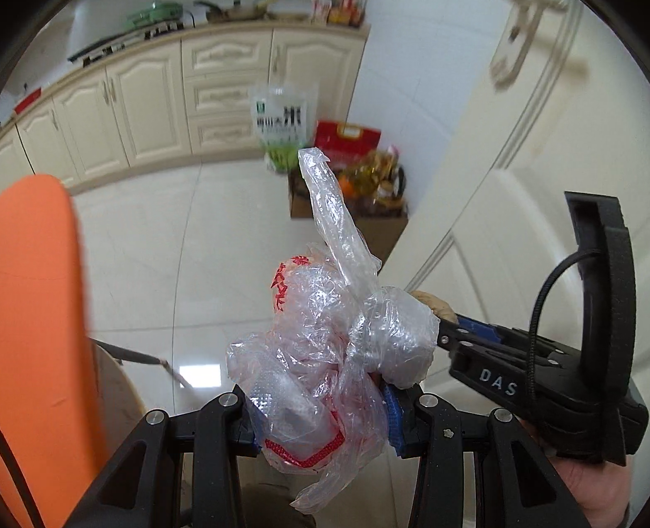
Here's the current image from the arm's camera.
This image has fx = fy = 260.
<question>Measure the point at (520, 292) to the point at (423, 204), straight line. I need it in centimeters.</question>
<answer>35.3</answer>
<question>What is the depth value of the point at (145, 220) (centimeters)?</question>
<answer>111.6</answer>
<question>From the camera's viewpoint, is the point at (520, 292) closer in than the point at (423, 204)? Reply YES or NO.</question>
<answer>YES</answer>
